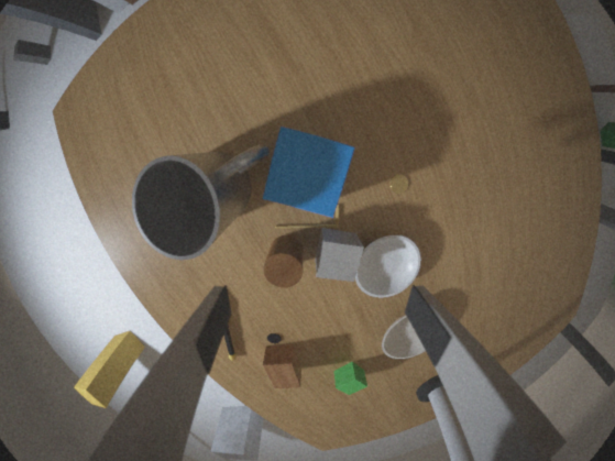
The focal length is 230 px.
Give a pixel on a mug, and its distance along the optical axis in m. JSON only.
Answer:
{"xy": [187, 200], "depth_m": 0.222}

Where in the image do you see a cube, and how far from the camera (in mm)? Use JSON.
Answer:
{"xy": [338, 254], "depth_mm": 212}

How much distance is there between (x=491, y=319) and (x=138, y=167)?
1.948 feet

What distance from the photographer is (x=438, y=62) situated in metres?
0.178

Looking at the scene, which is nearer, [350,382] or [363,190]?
[363,190]

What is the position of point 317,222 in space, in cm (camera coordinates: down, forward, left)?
(-0.8, 24.1, -1.0)

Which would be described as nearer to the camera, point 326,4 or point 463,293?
point 326,4

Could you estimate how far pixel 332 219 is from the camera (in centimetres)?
24.0

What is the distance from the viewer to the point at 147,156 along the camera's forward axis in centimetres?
21.2

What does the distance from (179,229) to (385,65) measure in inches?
10.12

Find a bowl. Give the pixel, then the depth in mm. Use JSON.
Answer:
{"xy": [387, 266], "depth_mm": 255}

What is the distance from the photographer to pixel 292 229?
243 millimetres

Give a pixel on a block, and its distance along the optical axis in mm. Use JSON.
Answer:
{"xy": [307, 172], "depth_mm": 167}

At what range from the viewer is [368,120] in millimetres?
205

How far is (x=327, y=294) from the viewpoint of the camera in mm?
272

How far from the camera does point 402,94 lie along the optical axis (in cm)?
19.4

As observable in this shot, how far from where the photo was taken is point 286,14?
6.41 inches

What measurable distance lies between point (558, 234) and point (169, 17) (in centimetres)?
69.9

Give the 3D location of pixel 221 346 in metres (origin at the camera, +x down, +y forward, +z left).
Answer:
(0.178, 0.307, 0.131)

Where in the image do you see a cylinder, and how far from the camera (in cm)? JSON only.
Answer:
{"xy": [284, 262], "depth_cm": 20.6}

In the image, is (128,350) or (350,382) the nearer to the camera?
(350,382)

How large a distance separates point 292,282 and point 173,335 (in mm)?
253

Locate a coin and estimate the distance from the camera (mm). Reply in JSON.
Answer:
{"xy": [398, 184], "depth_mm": 225}
